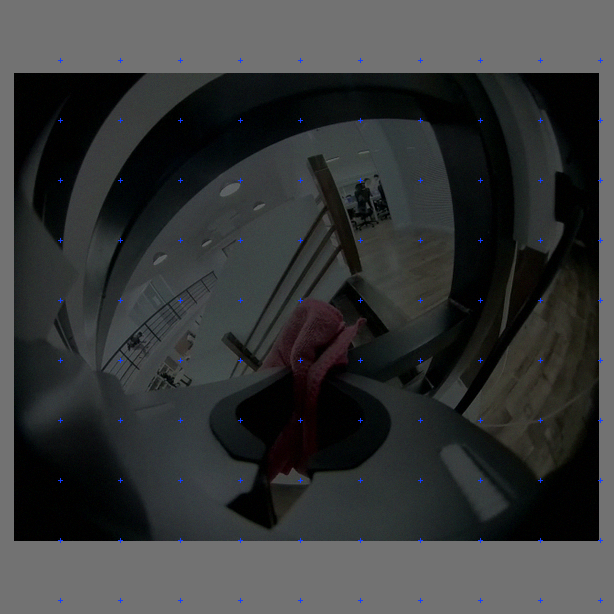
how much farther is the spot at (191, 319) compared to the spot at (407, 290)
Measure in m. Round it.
3.3 m.

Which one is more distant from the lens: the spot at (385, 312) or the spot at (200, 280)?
The spot at (200, 280).

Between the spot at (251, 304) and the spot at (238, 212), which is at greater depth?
The spot at (238, 212).

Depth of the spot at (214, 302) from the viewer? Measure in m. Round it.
1.5 m.

